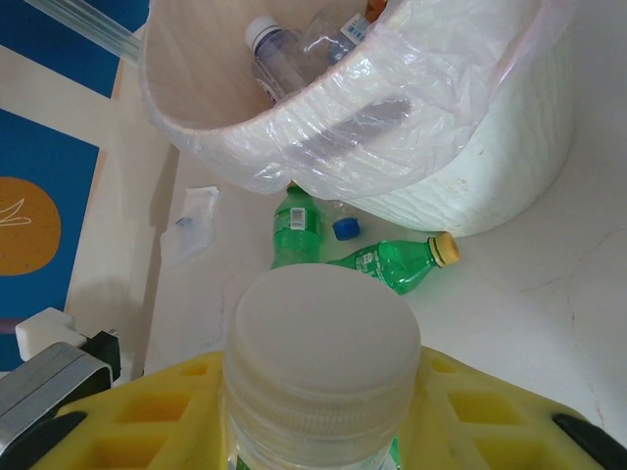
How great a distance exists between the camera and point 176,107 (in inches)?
9.96

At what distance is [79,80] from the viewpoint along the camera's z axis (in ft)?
2.386

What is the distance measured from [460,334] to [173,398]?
0.358 meters

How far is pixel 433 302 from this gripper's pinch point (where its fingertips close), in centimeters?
33.5

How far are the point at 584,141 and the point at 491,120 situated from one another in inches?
8.00

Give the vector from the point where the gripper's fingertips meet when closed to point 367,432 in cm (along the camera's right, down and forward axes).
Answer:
(0.9, 0.2, -2.5)

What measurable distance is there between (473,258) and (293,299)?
34.8 cm

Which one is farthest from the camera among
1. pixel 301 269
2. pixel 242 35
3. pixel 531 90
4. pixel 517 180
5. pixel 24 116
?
pixel 24 116

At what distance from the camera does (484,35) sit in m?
0.158

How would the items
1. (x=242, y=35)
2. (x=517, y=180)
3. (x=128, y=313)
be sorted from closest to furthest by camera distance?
(x=517, y=180) < (x=242, y=35) < (x=128, y=313)

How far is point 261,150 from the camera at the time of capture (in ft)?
0.602

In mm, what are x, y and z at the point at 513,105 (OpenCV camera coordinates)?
(115, -74, 218)

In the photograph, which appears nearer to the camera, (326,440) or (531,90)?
(326,440)

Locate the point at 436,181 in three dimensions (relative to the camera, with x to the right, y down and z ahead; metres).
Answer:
(0.083, -0.035, 0.255)

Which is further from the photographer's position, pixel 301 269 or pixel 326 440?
pixel 301 269

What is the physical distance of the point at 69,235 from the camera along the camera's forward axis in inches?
26.99

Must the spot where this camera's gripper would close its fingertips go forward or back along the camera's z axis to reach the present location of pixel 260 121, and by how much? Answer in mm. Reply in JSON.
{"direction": "forward", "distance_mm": 75}

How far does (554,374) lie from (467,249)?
0.134 metres

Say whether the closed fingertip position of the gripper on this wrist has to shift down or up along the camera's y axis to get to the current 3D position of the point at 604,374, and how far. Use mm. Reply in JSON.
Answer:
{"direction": "down", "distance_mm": 78}

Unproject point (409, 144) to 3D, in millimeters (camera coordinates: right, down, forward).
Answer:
(46, -43, 180)

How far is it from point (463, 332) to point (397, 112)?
11.11 inches

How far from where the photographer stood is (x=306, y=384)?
2.61 inches

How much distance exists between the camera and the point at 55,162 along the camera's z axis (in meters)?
0.680

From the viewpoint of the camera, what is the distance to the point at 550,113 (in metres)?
0.259

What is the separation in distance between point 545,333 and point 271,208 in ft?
1.276

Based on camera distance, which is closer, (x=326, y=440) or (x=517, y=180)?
(x=326, y=440)

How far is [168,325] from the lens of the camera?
2.232 feet
